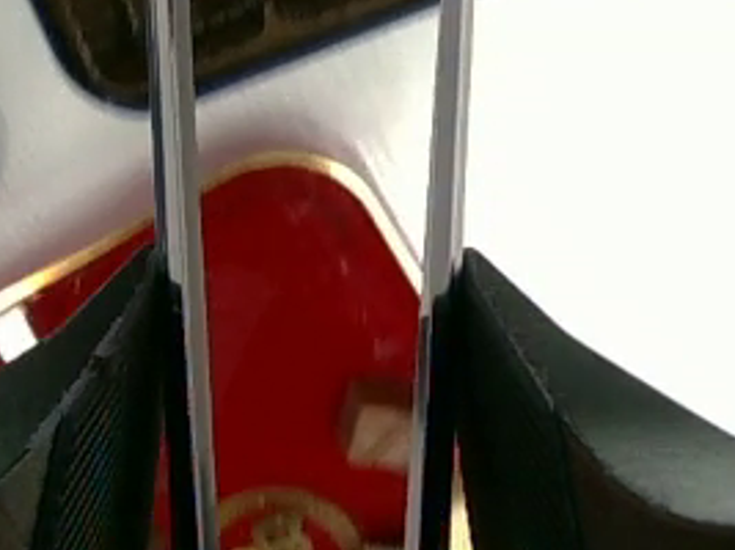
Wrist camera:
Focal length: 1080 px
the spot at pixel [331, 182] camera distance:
29.2 cm
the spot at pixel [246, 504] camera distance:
33.3 cm
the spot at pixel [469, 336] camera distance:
11.9 cm
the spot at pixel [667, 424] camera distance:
9.1 cm
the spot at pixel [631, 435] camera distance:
8.8 cm
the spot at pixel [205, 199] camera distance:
29.7 cm
